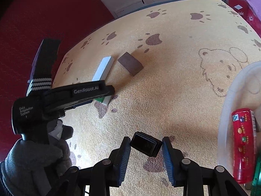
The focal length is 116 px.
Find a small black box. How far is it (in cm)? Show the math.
Location: (146, 145)
Edge pixels: (132, 137), (159, 150)
Apparent size = √((159 − 132)² + (150 − 137)²) = 30 px
True size ≈ 3.0 cm
Distance from the camera = focal length × true size / apparent size = 116 × 3.0 / 30 = 11.6 cm
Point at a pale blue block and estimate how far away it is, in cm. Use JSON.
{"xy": [104, 68], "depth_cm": 23.1}
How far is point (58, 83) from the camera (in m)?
0.372
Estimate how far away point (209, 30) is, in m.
0.179
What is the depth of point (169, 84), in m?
0.179
